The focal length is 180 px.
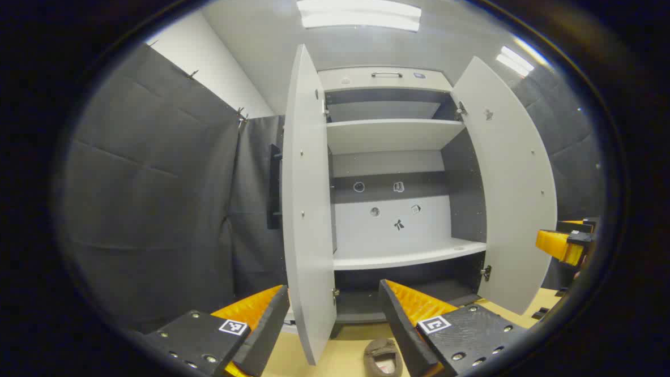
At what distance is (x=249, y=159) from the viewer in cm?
111.6

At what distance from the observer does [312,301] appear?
0.733 ft

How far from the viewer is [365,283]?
0.601 metres

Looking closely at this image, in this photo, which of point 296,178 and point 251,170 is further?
point 251,170

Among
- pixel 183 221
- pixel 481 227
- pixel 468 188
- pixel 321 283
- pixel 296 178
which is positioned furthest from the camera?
pixel 183 221

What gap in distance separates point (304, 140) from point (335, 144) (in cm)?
41.6

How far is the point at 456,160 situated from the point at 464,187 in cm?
12.9

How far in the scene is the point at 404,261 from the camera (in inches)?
15.85

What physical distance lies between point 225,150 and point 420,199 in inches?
46.89

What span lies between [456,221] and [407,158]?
373mm

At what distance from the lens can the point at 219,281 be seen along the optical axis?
28.37 inches

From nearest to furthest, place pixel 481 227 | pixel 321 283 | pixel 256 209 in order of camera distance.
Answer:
pixel 321 283 < pixel 481 227 < pixel 256 209

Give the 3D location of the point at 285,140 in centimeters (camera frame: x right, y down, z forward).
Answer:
(-6.8, -7.6, 23.4)

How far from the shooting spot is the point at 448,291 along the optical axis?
0.422 m

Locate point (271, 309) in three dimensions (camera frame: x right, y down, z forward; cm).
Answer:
(-4.4, 9.7, 9.5)

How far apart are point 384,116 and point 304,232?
0.742m

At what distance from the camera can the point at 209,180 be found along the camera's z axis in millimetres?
862

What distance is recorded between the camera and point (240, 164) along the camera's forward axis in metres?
1.096

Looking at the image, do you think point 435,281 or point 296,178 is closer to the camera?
point 296,178

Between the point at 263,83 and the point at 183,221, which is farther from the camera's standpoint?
the point at 263,83

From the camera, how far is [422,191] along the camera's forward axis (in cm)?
70.9

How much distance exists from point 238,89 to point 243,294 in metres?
2.359

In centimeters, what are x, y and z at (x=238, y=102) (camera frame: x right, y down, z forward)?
(-111.2, -116.2, 168.4)
